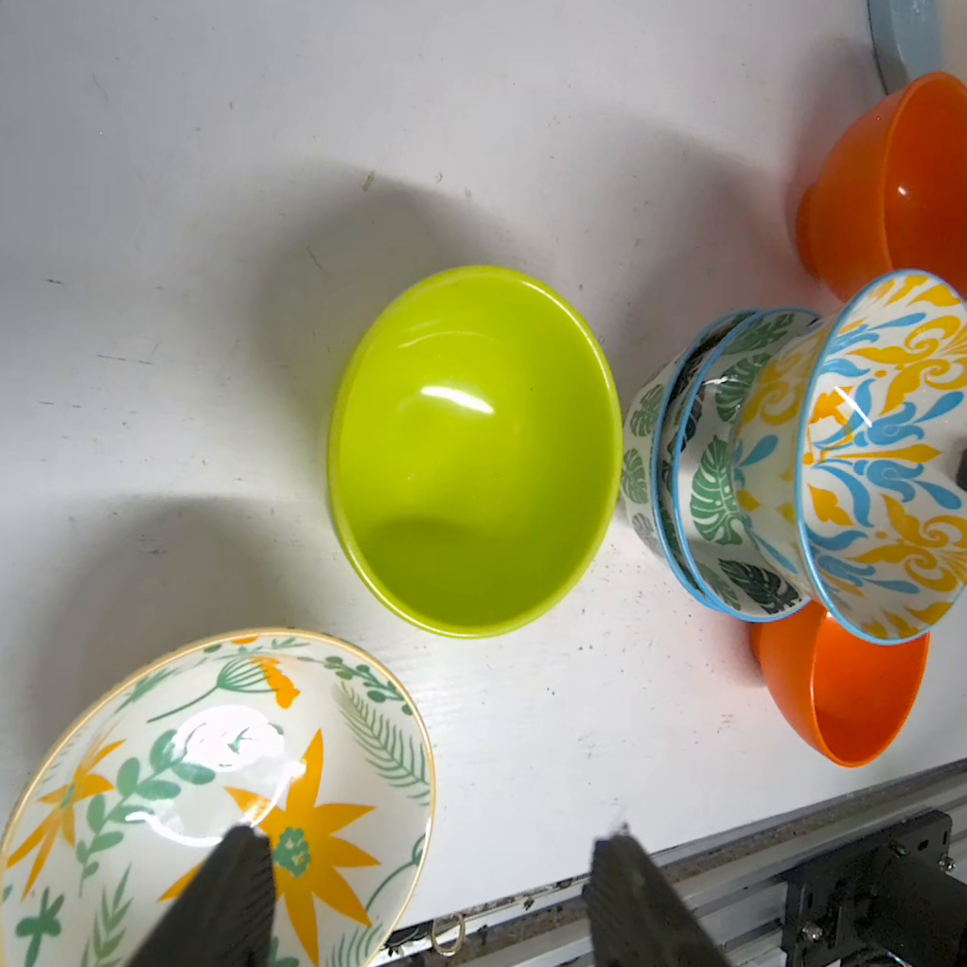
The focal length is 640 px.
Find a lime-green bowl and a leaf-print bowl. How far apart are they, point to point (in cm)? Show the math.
Lime-green bowl: pixel (477, 402), depth ≈ 24.4 cm
Leaf-print bowl: pixel (262, 729), depth ≈ 22.7 cm
Difference in the image plane ≈ 13.6 cm
Depth difference = 24.4 − 22.7 = 1.7 cm
Straight-line distance = √(difference in the image plane² + depth difference²) = √(13.6² + 1.7²) = 13.7 cm
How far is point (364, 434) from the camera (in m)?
0.229
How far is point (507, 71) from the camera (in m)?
0.254
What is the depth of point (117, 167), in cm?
19.4
